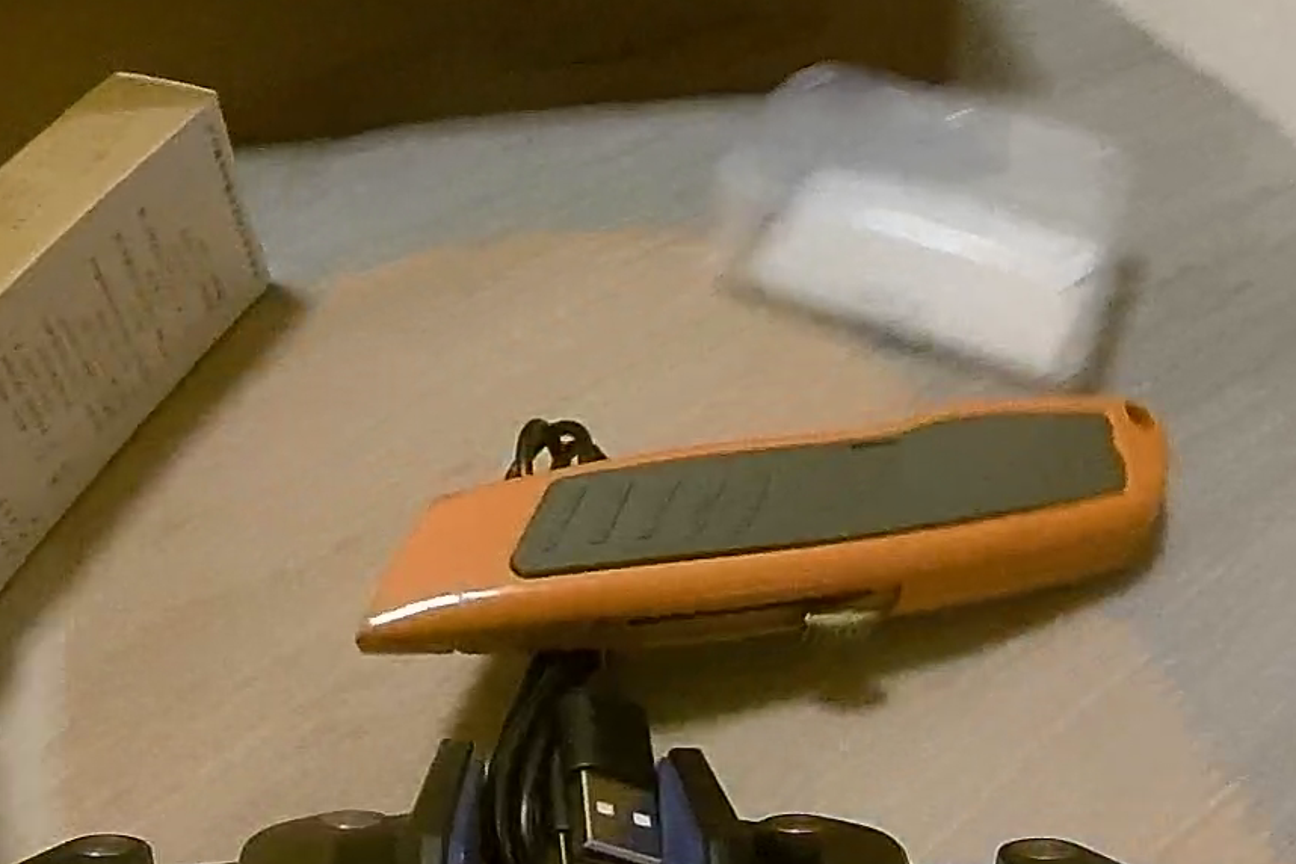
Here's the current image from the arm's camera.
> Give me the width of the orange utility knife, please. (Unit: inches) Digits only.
1.2
